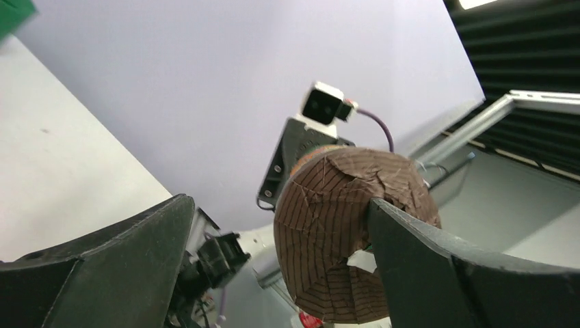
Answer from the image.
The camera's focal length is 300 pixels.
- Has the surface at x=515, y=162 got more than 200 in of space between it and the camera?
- Nope
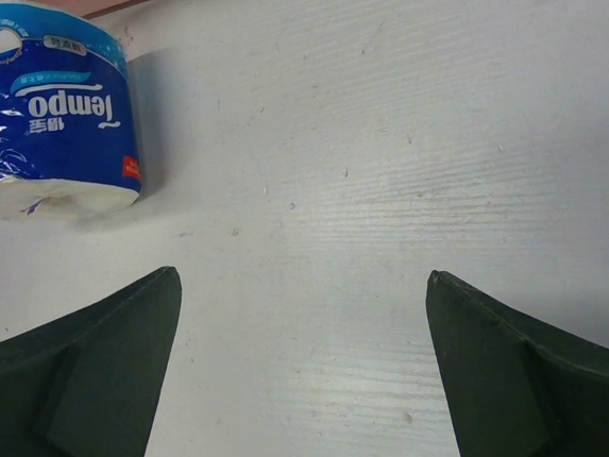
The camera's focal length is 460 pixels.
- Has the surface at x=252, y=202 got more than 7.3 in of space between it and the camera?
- Yep
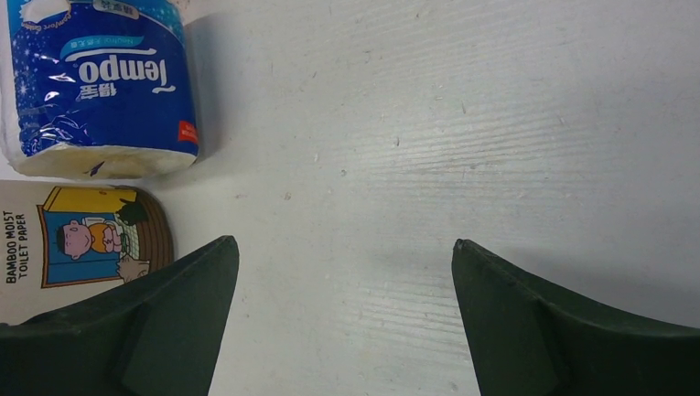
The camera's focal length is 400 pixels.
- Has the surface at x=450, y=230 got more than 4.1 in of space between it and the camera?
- Yep
